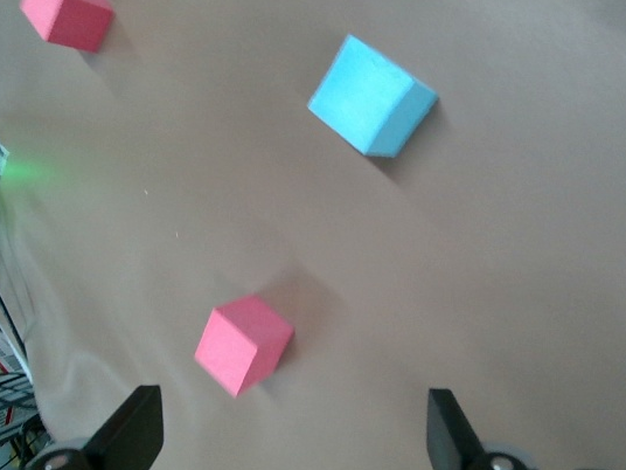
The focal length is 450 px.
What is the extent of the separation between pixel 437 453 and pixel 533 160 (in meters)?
0.249

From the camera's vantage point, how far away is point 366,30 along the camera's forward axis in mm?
372

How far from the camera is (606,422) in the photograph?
311 mm

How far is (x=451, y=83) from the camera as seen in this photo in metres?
0.341

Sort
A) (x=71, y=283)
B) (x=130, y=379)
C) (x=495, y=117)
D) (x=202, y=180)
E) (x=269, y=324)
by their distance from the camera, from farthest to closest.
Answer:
(x=71, y=283) → (x=130, y=379) → (x=202, y=180) → (x=269, y=324) → (x=495, y=117)

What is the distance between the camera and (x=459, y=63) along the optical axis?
33.6 cm

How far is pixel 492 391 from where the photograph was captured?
1.149 ft

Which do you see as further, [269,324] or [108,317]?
[108,317]

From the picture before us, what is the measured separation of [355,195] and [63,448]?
0.310 meters

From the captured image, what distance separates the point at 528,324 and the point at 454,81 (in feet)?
0.628

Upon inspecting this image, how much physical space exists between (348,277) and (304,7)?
24.4 cm

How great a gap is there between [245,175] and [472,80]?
0.757 ft

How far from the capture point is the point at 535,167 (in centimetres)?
31.6

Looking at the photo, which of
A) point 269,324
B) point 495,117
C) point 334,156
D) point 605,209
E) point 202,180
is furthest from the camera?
point 202,180

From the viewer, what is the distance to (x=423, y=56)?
35.0 centimetres

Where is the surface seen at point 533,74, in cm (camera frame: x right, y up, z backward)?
(15.5, 11.3, -31.0)

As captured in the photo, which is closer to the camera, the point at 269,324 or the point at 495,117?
the point at 495,117

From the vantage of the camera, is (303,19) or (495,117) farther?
(303,19)

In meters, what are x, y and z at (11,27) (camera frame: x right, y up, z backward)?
(-0.424, 0.292, -0.644)

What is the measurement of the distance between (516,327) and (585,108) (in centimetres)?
16.3

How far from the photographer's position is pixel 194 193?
49.6cm

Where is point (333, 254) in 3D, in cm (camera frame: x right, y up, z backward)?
(1.9, -1.7, -41.2)

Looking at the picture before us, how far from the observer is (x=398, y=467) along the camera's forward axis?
40.2cm
